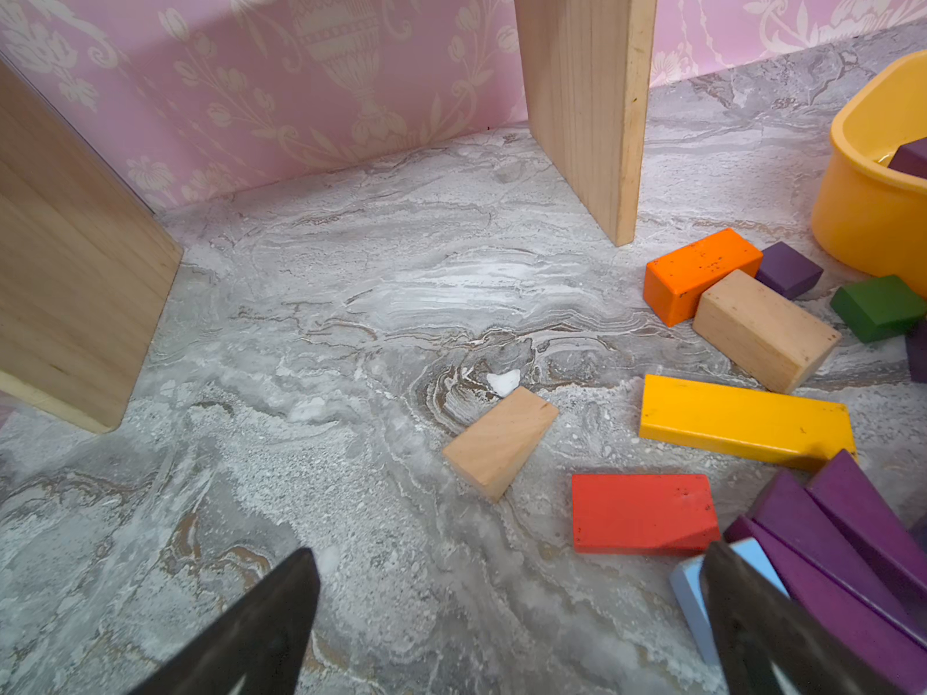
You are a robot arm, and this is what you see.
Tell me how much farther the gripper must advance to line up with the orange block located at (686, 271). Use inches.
Still 6.2 in.
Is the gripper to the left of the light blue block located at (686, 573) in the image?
Yes
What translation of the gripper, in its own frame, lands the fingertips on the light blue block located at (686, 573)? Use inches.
Go 2.5 in to the right, 1.9 in down and 1.2 in forward.
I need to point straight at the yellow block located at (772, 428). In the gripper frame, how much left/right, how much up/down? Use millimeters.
In the gripper's frame, pointing the fingers straight at the yellow block located at (772, 428) calls for a shift of 122 mm to the right and 28 mm down.
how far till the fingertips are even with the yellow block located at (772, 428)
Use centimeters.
Close to 8.3 cm.
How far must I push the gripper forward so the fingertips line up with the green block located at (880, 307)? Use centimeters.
Approx. 13.2 cm.
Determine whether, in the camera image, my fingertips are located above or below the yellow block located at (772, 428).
The fingertips appear below the yellow block located at (772, 428) in the camera image.
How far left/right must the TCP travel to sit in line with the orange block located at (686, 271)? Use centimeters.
Something like 10.3 cm to the right.
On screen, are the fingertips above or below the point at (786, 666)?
The fingertips appear above the point at (786, 666) in the 2D image.
